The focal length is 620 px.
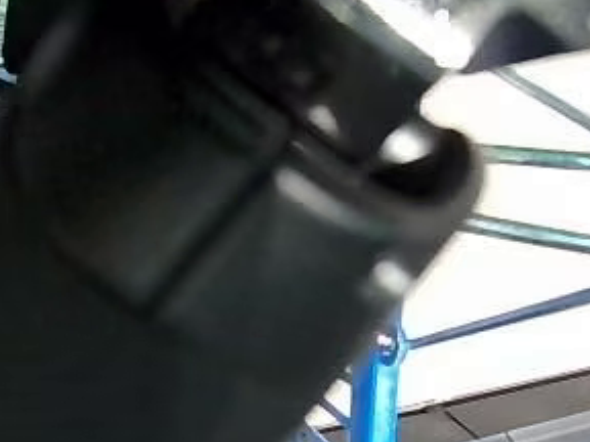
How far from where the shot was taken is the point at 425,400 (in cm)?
78.9

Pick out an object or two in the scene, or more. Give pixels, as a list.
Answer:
- wire handles (541, 232)

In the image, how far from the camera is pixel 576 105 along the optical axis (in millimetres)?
757

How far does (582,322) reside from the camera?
87.3cm

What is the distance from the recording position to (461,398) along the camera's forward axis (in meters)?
0.81

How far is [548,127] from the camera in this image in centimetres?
74.7
